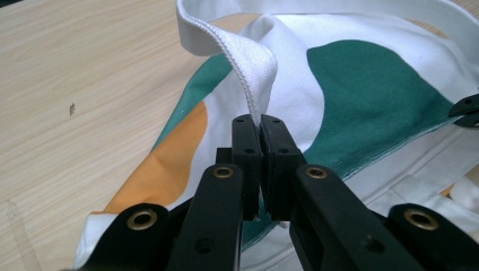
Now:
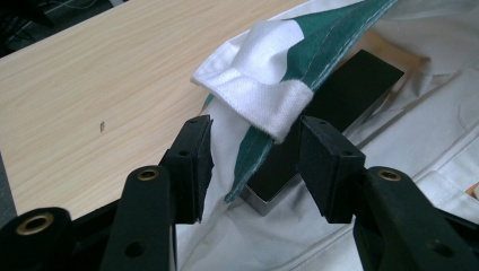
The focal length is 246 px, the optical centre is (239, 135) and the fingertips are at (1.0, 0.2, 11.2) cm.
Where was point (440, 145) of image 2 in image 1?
[414, 153]
